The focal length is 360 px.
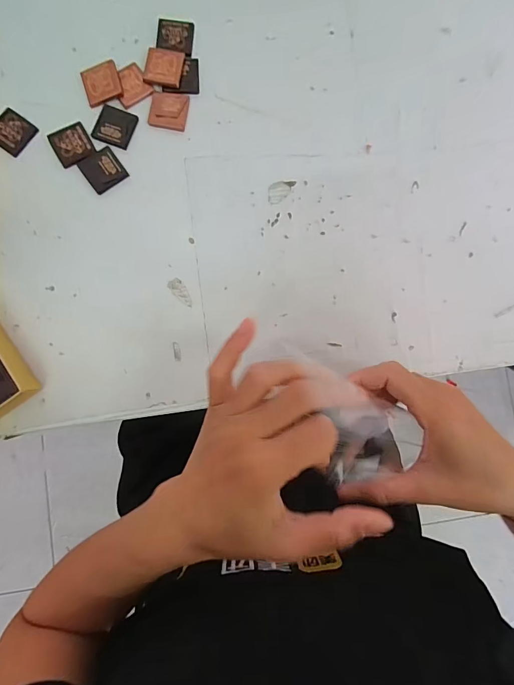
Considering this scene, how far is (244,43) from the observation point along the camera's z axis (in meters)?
0.36

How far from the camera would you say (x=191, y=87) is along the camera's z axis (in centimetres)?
34.5

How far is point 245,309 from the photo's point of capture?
332 mm

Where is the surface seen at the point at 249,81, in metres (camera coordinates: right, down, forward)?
(-0.008, -0.255, 0.355)

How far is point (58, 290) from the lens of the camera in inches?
12.79

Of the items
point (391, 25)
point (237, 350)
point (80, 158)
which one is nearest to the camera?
point (237, 350)

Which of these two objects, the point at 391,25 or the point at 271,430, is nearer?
the point at 271,430

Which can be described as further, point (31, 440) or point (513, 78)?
point (31, 440)

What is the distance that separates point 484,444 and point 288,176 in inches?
10.88

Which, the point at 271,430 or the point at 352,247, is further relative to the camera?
the point at 352,247

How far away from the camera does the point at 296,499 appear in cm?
27.3

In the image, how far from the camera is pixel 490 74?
14.50 inches

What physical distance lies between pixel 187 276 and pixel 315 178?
0.507ft

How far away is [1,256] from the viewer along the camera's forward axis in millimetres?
324

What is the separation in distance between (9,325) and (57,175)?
143 mm

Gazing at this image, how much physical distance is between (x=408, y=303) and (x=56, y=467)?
3.548 feet

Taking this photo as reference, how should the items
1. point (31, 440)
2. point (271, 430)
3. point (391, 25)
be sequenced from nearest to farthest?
point (271, 430), point (391, 25), point (31, 440)

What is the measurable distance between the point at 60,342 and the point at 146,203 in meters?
0.15

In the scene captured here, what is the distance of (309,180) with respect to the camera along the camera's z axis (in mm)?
347

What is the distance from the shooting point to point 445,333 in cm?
34.1

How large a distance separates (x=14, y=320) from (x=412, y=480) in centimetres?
34.2

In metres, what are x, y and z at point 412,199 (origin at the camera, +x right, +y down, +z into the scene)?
(0.150, -0.138, 0.350)

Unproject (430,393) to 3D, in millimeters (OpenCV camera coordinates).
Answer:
(112, 33, 234)
